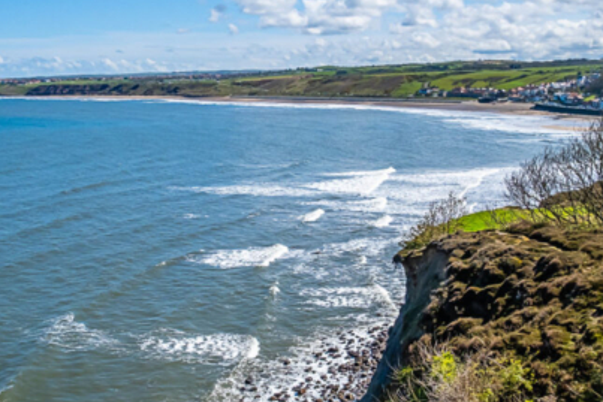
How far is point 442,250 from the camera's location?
53.0 feet

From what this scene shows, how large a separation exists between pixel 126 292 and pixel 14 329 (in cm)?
592

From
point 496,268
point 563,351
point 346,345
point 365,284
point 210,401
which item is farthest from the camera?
point 365,284

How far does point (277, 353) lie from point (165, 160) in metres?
56.3

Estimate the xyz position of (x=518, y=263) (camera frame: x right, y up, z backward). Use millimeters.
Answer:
(4642, -1345, -12999)

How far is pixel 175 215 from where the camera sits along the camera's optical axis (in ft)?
160

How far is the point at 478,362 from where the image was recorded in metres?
9.32

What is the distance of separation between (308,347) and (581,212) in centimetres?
1249

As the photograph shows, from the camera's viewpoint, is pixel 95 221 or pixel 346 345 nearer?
pixel 346 345

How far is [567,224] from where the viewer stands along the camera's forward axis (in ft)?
65.0

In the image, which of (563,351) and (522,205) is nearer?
(563,351)

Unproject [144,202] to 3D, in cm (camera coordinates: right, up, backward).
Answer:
(-1321, -17, -5329)

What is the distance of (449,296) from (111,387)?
14989 millimetres

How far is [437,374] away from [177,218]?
1586 inches

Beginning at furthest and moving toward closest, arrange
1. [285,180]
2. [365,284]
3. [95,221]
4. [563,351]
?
[285,180]
[95,221]
[365,284]
[563,351]

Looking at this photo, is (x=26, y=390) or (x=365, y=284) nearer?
(x=26, y=390)

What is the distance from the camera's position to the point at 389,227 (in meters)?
45.0

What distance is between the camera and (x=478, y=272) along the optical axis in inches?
535

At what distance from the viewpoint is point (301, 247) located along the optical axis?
134 feet

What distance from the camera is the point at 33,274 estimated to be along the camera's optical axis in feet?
114

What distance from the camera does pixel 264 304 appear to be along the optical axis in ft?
102

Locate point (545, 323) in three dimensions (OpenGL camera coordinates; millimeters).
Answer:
(4152, -2089, -10277)

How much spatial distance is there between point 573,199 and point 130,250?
26653 mm
